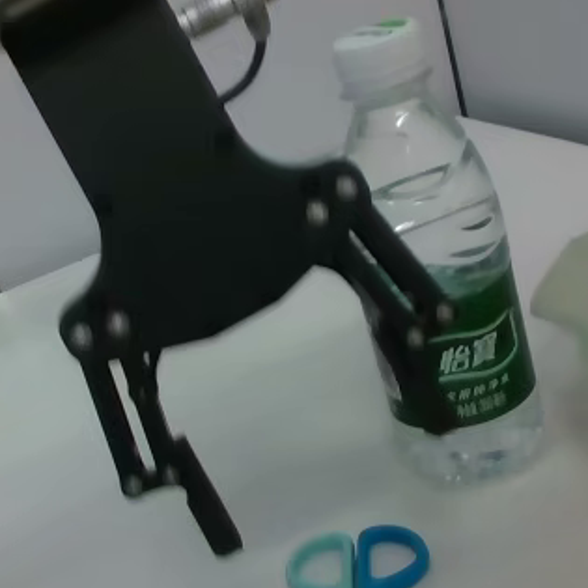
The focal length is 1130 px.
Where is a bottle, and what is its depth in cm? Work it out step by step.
Location: (422, 168)
Edge pixels: (386, 23), (478, 479)
Span in the image = √((478 - 386)² + (479 - 23)²) = 465 px
Actual span ≈ 17.9 cm
Depth = focal length × actual span / span in the image = 1130 × 17.9 / 465 = 43.5 cm
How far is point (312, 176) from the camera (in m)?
0.292
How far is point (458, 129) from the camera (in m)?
0.414
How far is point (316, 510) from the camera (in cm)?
47.1
